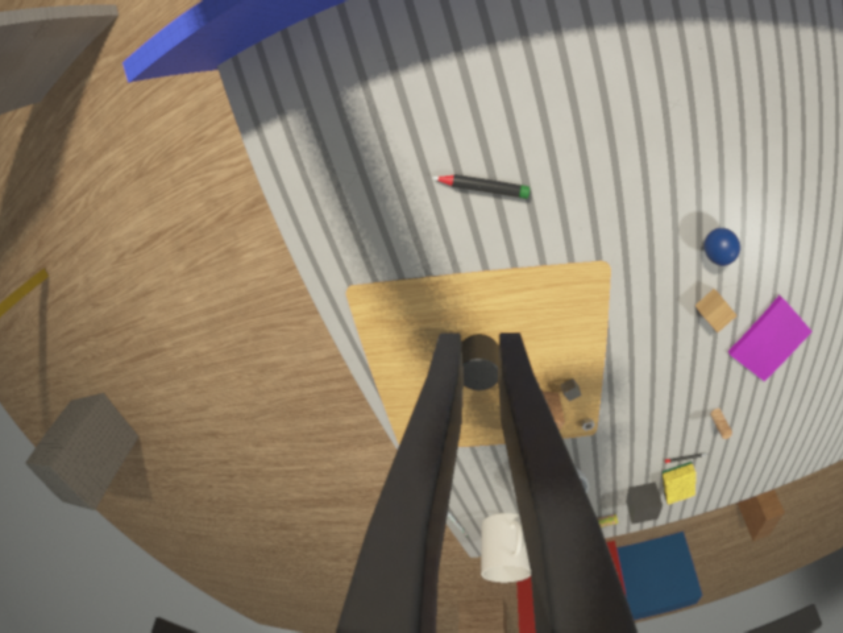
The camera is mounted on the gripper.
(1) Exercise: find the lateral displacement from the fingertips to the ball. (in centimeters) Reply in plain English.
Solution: 25.4 cm to the right to line up with the ball.
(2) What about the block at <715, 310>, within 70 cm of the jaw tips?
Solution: Yes.
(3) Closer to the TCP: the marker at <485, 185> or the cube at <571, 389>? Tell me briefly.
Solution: Should be the marker.
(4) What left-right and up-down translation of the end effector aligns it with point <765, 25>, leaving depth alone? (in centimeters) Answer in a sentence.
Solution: 29.4 cm to the right and 19.3 cm up should do it.
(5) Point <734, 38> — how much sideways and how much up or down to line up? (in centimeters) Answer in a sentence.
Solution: It needs 25.4 cm to the right and 16.7 cm up.
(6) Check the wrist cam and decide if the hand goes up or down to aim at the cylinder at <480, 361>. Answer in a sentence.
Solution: Nudge it down.
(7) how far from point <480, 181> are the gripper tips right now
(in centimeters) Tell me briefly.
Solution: 27.3 cm from the fingertips.
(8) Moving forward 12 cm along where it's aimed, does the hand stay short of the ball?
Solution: Yes.
